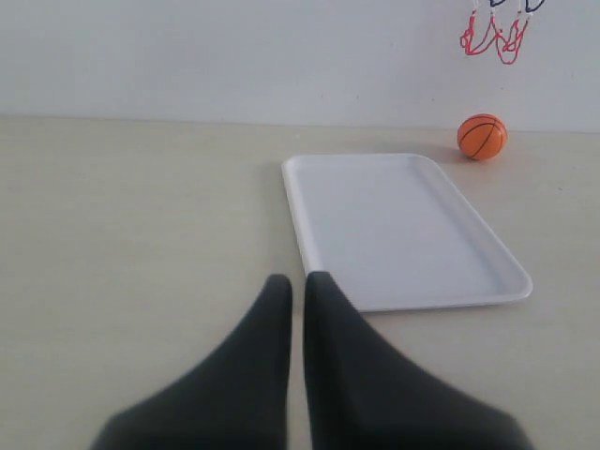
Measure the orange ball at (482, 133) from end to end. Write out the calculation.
Real size ≈ 5.8 cm
Edge pixels: (482, 114), (482, 159)
Size in pixels = 159 - 114 = 45 px
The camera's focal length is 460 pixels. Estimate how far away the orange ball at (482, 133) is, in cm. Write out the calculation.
Depth = focal length · real size / size in pixels = 460 · 5.8 / 45 = 59.3 cm
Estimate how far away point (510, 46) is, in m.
0.634
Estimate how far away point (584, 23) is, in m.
0.619
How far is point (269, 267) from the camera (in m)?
0.413
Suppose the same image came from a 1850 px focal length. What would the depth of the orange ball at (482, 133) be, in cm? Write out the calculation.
Depth = focal length · real size / size in pixels = 1850 · 5.8 / 45 = 238.4 cm
